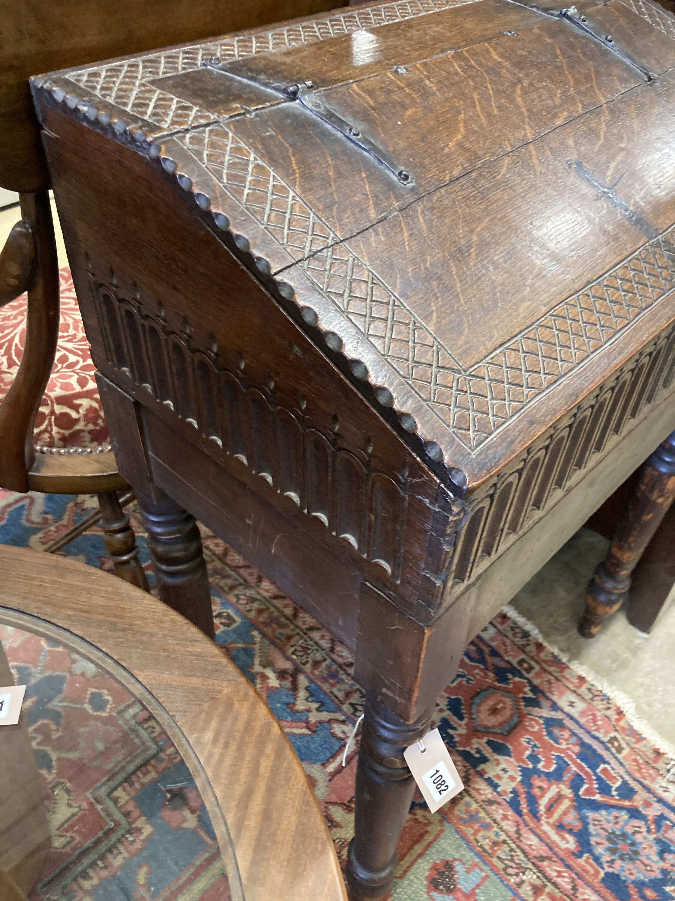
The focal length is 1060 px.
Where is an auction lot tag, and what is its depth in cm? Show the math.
Pixel: (433, 770)
Opposite edges: (424, 736), (444, 803)
Span in pixels = sqrt((444 - 424)^2 + (803 - 736)^2) = 70 px
Real span: about 6.5 cm
Distance from the camera = focal length * real span / span in pixels = 1060 * 6.5 / 70 = 98.4 cm
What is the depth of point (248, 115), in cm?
82.0
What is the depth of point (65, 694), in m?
0.995
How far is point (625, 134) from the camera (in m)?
0.941
